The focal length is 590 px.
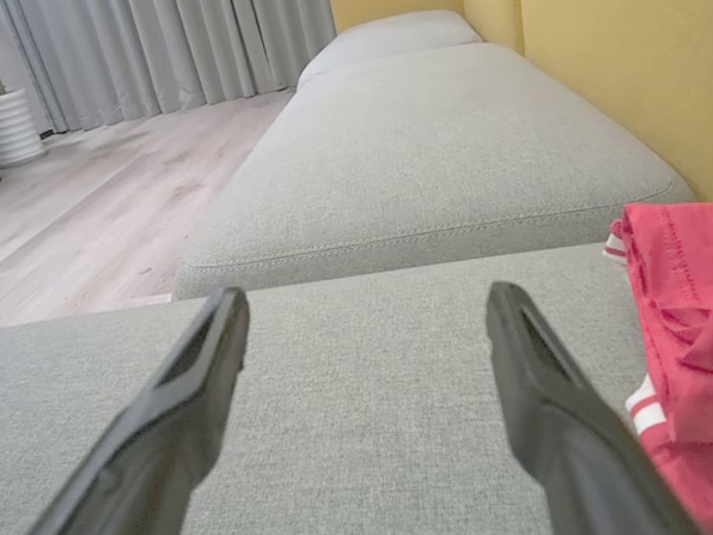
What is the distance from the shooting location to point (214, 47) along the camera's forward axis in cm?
357.6

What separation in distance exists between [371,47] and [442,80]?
89.8 centimetres

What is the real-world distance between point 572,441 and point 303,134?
2.771 ft

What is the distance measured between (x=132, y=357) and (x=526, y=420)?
337 millimetres

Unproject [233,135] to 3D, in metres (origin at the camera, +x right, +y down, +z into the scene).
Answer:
(-0.570, -0.612, 2.735)

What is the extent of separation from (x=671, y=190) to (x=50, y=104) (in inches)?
158.44

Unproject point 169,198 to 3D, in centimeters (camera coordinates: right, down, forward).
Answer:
(-64.2, -23.8, 202.2)

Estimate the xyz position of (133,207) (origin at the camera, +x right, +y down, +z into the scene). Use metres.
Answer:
(-0.758, -0.204, 2.004)

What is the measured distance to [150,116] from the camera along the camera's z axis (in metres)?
3.763

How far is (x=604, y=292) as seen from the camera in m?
0.336

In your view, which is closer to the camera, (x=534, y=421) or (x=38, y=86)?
(x=534, y=421)

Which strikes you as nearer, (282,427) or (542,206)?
(282,427)

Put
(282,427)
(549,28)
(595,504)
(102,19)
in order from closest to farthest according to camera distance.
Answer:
(595,504)
(282,427)
(549,28)
(102,19)

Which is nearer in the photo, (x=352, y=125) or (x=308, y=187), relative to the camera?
(x=308, y=187)

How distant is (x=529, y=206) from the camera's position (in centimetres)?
56.4

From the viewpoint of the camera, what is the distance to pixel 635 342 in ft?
0.934

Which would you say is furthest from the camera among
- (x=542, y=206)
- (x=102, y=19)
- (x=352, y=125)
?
(x=102, y=19)

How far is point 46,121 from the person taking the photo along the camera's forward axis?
3794mm

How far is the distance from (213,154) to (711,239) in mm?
2375

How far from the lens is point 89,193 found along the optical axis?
7.538 feet

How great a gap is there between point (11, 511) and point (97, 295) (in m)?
1.252

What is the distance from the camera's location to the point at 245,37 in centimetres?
354.8

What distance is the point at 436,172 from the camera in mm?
632
